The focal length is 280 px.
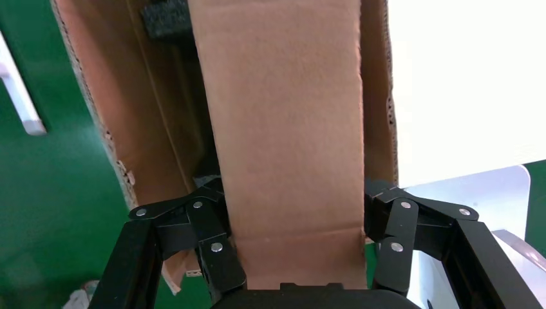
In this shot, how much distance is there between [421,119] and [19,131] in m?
1.12

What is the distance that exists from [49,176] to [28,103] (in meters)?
0.26

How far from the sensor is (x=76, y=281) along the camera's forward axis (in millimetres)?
1162

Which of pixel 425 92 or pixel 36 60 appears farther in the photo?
pixel 36 60

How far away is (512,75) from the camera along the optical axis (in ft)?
1.52

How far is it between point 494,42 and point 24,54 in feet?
3.58

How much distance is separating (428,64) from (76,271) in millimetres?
1403

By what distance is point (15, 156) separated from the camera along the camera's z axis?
902mm

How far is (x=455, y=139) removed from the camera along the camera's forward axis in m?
0.51

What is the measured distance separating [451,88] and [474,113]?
68 millimetres

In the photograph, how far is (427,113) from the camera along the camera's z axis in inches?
19.28

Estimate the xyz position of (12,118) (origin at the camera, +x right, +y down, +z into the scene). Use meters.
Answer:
(-0.796, -0.121, 0.846)

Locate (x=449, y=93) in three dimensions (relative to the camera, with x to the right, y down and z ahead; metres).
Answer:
(0.299, -0.111, 0.474)

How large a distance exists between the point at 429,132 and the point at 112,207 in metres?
1.02

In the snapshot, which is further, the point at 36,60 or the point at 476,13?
the point at 36,60

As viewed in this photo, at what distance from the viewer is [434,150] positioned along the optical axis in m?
0.52

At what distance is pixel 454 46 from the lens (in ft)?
1.46

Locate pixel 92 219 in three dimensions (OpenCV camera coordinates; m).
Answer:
(-0.667, 0.226, 1.022)

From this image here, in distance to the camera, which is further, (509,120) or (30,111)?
(30,111)

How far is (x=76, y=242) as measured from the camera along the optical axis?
1069mm

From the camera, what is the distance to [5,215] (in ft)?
3.29
